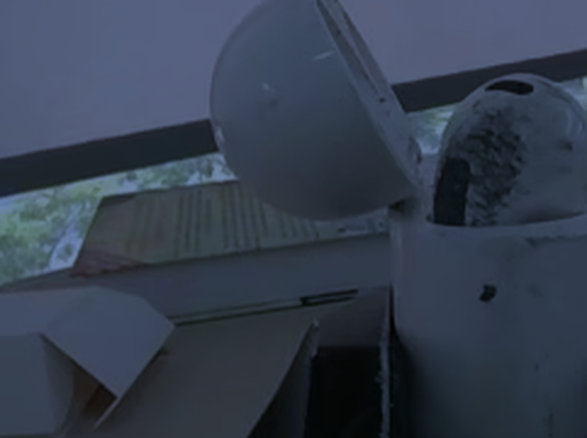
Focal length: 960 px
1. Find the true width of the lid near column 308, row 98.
1.6 cm
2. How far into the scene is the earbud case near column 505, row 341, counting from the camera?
7.7 cm
